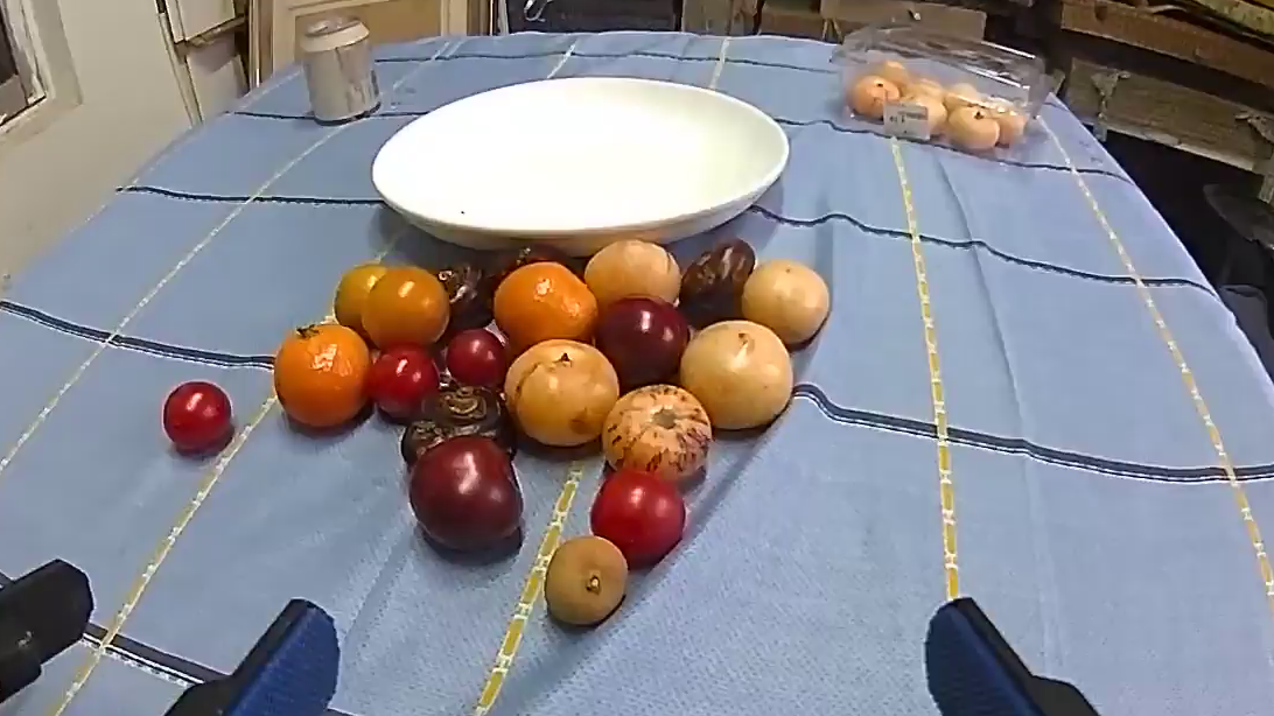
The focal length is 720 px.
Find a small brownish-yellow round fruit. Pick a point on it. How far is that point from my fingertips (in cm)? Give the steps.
Where the fingertips would meet: at (635, 604), depth ~ 12.9 cm
Small brownish-yellow round fruit: at (585, 584), depth ~ 21.6 cm
Forward = object depth - fingertip depth = 21.6 - 12.9 = 8.7 cm
Right of the fingertips ~ -1.5 cm
Down from the fingertips ~ 1.8 cm
Straight-line distance = sqrt(forward**2 + right**2 + down**2) = sqrt(8.7**2 + (-1.5)**2 + 1.8**2) = 9.0 cm
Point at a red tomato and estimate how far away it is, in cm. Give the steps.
Location: (637, 511)
Opposite edges: (603, 482), (675, 545)
Span in pixels = sqrt((675 - 603)**2 + (545 - 482)**2) = 96 px
Actual span ~ 3.2 cm
Distance from the camera = focal length * actual span / span in pixels = 720 * 3.2 / 96 = 24.0 cm
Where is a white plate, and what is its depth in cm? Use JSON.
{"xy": [572, 163], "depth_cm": 46.6}
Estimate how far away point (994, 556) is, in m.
0.24
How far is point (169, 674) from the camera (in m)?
0.21
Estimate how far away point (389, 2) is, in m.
1.32
